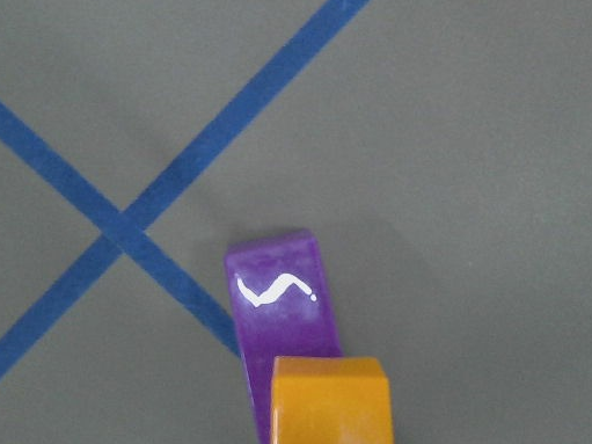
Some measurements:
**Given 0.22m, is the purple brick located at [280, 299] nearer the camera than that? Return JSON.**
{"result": true}

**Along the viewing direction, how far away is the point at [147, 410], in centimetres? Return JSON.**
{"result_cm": 20}

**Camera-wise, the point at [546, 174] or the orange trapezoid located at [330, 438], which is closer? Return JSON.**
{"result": "orange trapezoid located at [330, 438]"}

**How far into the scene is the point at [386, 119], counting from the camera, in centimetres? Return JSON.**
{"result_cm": 19}

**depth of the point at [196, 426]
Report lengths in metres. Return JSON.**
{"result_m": 0.20}

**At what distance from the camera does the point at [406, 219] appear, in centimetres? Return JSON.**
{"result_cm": 19}

